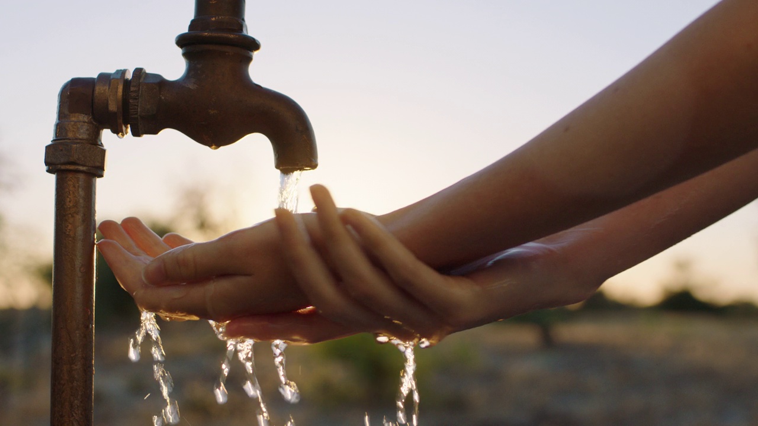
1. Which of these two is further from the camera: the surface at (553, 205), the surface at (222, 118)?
The surface at (222, 118)
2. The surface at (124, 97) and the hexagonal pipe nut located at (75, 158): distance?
About 4.2 cm
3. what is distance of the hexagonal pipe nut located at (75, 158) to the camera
About 47.7 cm
